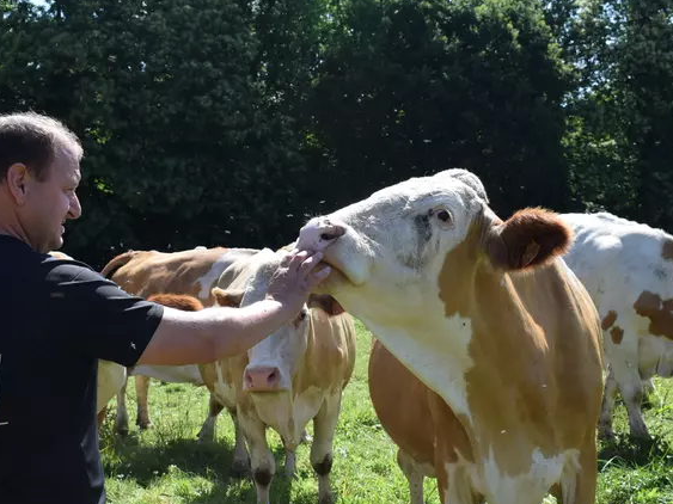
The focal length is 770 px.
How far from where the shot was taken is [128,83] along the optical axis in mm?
21377

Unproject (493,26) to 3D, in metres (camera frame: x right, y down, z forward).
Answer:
(5.06, -7.30, 25.10)

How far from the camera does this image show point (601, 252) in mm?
8214

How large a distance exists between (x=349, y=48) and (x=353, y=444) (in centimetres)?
2151

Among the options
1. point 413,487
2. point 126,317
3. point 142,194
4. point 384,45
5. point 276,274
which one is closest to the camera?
point 126,317

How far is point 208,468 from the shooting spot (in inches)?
268

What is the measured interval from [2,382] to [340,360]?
13.7ft

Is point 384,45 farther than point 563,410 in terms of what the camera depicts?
Yes

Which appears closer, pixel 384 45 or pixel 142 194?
pixel 142 194

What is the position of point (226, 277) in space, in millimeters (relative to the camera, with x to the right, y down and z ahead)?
(-1078, 252, 7477)

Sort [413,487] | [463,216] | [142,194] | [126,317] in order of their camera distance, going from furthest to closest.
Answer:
1. [142,194]
2. [413,487]
3. [463,216]
4. [126,317]

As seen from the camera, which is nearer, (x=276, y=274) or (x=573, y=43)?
(x=276, y=274)

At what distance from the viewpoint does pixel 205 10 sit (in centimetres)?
2220

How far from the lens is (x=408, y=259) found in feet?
8.90

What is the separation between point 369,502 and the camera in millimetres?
5539

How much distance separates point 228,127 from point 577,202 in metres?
13.1

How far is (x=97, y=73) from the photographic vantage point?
21.1 m

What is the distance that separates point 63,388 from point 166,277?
7.02 meters

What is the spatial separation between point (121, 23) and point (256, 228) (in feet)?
22.9

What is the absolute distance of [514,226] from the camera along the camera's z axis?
2.84m

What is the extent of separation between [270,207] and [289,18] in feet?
26.5

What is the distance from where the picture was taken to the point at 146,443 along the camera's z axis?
7705 millimetres

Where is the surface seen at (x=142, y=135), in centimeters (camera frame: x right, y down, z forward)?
(-544, -328, 2137)
